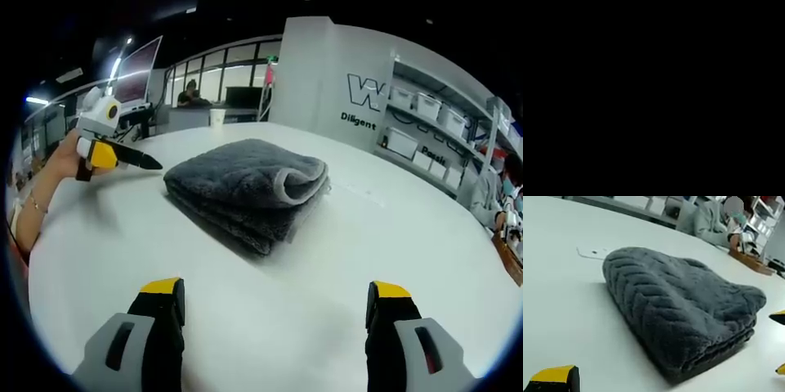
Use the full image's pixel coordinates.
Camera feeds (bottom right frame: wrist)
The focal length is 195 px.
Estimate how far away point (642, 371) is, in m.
0.159
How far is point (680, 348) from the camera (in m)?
0.155
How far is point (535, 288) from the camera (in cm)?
17.7
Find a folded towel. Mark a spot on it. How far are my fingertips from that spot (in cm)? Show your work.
Where the fingertips would meet: pixel (679, 358), depth ≈ 12.4 cm
Folded towel: pixel (682, 308), depth ≈ 19.3 cm
Forward = object depth − fingertip depth = 19.3 − 12.4 = 6.9 cm
Right of the fingertips ≈ 0.3 cm
Down from the fingertips ≈ -2.6 cm
Straight-line distance = √(forward² + right² + down²) = √(6.9² + 0.3² + (-2.6)²) = 7.4 cm
